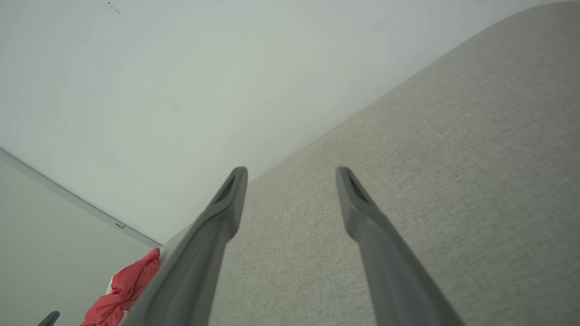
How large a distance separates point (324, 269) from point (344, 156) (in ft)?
0.559

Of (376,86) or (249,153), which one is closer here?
(376,86)

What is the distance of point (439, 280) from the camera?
16.0 centimetres

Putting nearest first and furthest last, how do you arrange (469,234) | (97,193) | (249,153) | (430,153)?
1. (469,234)
2. (430,153)
3. (249,153)
4. (97,193)

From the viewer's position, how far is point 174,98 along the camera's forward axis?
63.9 cm

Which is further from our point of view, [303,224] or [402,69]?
[402,69]

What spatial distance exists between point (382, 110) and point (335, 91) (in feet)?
0.836

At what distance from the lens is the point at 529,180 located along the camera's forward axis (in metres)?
0.163

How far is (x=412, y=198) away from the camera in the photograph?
0.217 m

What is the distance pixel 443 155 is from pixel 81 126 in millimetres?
983

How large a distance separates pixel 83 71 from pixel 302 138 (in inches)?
26.14

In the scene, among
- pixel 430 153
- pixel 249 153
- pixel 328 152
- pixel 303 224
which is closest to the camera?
pixel 430 153

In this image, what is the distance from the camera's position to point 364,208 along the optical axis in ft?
0.265

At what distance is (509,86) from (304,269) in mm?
304

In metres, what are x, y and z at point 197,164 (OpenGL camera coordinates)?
(-0.319, -0.012, -0.764)

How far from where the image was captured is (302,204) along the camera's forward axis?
0.324m

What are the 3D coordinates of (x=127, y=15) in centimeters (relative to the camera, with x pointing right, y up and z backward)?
(-40.2, 36.0, -52.6)

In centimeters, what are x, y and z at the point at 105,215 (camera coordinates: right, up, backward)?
(-80.3, -23.9, -93.4)

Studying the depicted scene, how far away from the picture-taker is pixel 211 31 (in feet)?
1.770

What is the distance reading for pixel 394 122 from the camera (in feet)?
1.046

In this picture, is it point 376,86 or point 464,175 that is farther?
point 376,86

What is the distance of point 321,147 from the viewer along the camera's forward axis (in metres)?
0.420

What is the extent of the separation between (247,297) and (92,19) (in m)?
0.743
